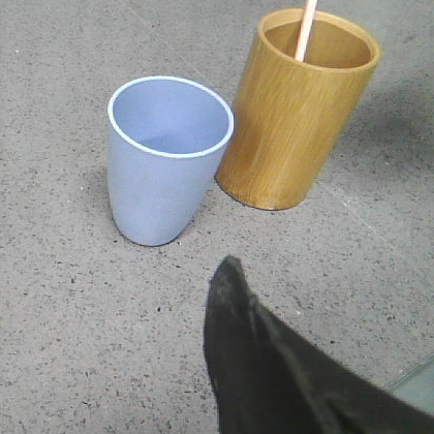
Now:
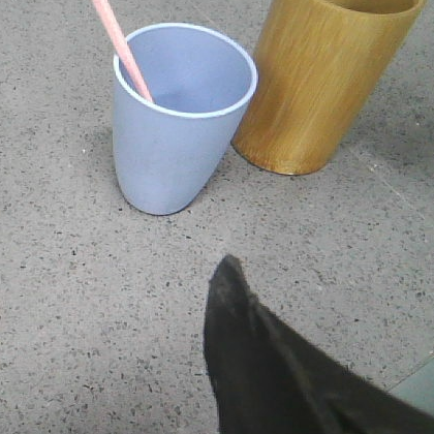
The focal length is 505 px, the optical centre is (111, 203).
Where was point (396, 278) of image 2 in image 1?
[368, 303]
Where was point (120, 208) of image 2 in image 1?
[115, 240]
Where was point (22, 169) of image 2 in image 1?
[25, 205]
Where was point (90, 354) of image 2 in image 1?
[88, 374]
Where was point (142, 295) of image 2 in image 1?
[135, 319]
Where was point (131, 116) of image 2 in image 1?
[124, 157]
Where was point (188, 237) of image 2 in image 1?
[177, 266]
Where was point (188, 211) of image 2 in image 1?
[177, 242]
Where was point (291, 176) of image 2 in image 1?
[271, 210]
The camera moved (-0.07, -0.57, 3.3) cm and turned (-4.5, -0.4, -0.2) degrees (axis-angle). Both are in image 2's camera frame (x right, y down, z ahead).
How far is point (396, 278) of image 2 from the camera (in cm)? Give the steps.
Same point in image 1: (368, 303)
Lens distortion: small
Corrected for the turn = (368, 303) rotated by (4.5, 0.4, 0.2) degrees = (369, 264)
Disparity in x = 369 - 396 = -27 px
Pixels from centre = 369 - 111 = 258 px
Depth = (focal length × move right - pixels from centre × move ahead) / disparity = (505 × (-0.07) - 258 × 3.3) / (-27) = (-35.35 - 851.4) / (-27) = -886.75 / (-27) = 32.8 cm
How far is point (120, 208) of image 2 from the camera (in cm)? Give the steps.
Same point in image 1: (115, 240)
Lens distortion: small
Corrected for the turn = (115, 240) rotated by (4.5, 0.4, 0.2) degrees = (118, 200)
Disparity in y = 200 - 208 = -8 px, too small to triangulate
Estimated depth ≈ 34.7 cm
